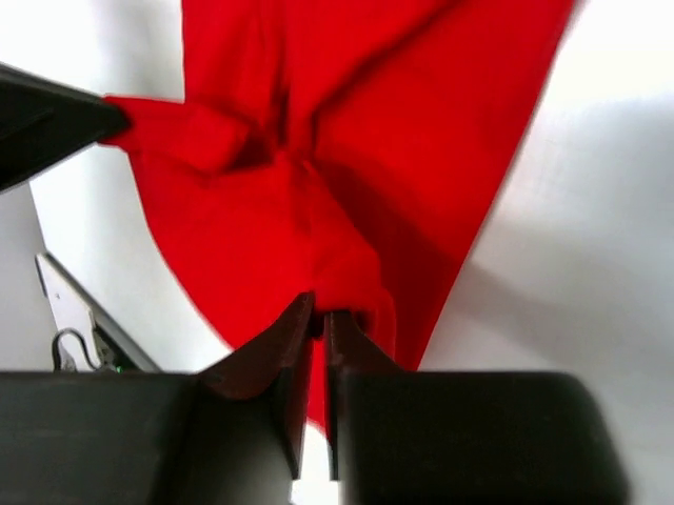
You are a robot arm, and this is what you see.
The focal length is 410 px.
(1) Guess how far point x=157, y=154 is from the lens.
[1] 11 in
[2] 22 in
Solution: [1]
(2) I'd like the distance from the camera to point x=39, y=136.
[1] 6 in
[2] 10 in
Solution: [2]
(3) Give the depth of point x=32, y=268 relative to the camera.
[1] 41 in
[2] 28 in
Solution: [2]
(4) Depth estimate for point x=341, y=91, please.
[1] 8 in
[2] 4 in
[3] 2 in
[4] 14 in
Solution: [1]
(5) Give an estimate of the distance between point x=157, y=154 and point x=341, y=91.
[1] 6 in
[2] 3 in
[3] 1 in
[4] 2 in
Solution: [1]
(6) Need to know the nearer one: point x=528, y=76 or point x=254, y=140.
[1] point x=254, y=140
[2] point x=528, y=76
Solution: [2]
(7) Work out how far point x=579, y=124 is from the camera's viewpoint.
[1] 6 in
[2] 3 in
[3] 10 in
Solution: [1]
